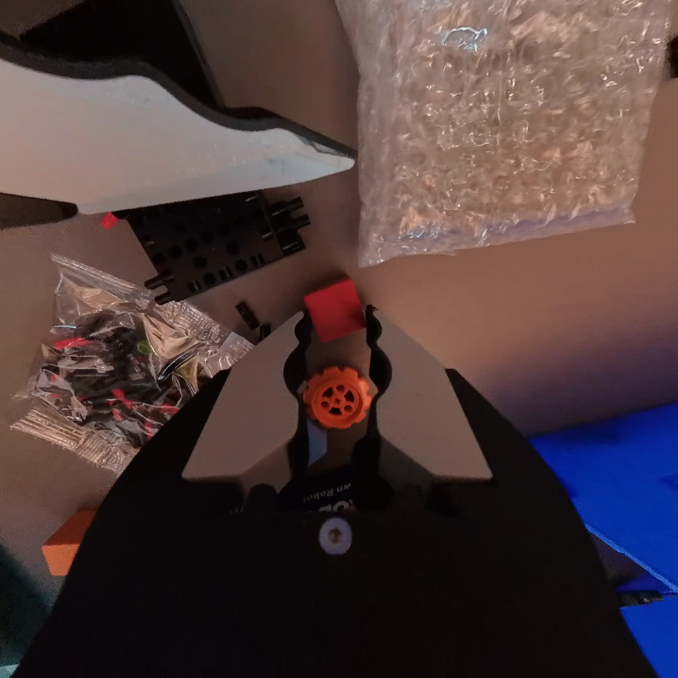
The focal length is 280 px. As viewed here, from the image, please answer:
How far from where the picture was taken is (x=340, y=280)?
0.470 feet

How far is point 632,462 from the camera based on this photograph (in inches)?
5.81

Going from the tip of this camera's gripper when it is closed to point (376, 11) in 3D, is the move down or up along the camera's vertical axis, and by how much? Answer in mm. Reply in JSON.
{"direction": "up", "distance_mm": 96}

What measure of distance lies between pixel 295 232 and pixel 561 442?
7.79 inches

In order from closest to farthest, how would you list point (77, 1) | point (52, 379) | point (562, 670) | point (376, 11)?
point (562, 670) < point (376, 11) < point (77, 1) < point (52, 379)

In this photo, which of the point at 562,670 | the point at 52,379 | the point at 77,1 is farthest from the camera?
the point at 52,379

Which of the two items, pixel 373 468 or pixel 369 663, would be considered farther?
pixel 373 468

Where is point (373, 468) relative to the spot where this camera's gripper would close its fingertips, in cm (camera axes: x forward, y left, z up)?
(2.6, -2.1, -9.6)

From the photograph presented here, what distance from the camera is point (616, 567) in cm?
22.6

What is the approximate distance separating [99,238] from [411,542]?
18.8cm

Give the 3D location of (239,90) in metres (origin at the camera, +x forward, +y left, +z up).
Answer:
(0.130, 0.045, 0.113)

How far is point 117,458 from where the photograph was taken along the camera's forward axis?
0.182 m

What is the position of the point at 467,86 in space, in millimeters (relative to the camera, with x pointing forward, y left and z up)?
(106, -48, 94)

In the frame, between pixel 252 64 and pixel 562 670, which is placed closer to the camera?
pixel 562 670

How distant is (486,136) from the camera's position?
112mm

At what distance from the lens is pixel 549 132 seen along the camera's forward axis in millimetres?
114

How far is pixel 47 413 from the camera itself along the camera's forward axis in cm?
17.2

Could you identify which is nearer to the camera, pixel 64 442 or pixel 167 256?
pixel 167 256

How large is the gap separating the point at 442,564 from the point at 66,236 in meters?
0.204

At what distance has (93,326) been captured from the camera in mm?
148

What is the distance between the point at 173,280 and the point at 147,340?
44 mm

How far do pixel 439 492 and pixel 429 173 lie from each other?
4.41 inches

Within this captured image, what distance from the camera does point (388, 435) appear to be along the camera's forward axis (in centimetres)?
7.2

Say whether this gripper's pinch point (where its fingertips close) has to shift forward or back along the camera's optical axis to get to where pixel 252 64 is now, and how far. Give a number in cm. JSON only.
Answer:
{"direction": "back", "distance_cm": 2.5}

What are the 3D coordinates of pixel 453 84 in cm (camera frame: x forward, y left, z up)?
(10.5, -4.2, 9.4)

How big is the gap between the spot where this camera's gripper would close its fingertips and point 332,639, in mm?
127

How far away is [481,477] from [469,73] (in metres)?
0.136
